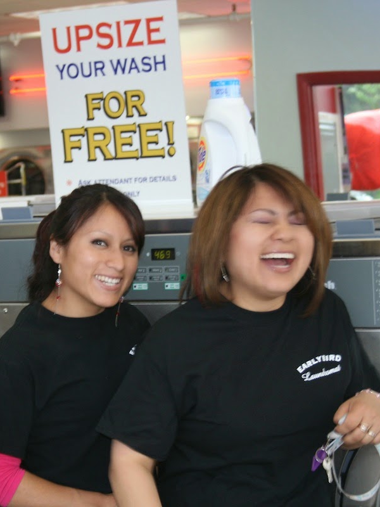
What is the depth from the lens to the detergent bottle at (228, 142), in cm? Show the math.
Edges: (210, 81), (202, 203)
Physical span across the line of sight: about 34.3 cm
Span in the image = sqrt((210 - 202)^2 + (203 - 81)^2) = 122 px
Focal length: about 860 px
Distance from the camera = focal length * physical span / span in the image = 860 * 34.3 / 122 = 241.8 cm
